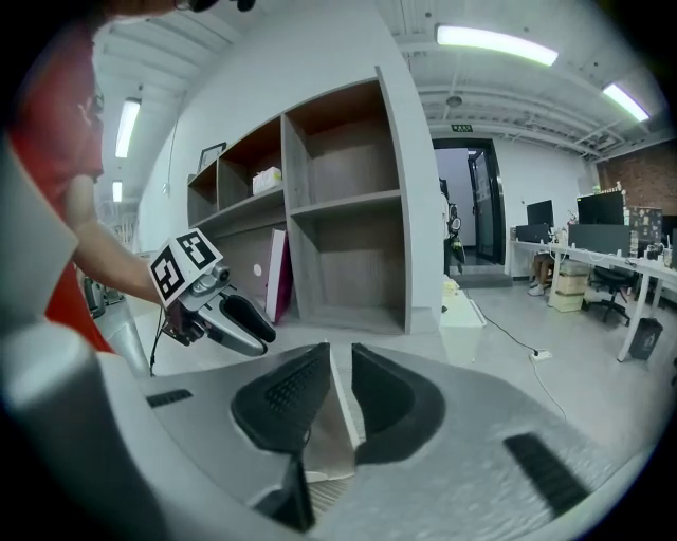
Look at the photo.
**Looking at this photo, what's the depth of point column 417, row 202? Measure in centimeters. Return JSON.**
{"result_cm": 36.0}

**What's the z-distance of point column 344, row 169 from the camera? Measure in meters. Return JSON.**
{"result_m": 0.412}

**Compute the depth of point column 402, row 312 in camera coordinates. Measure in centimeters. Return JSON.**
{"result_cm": 39.7}

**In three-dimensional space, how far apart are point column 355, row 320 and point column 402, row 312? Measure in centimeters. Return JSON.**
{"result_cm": 12.7}

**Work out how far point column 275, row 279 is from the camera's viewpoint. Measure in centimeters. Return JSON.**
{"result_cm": 37.1}

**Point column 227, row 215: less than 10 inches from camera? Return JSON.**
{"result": false}

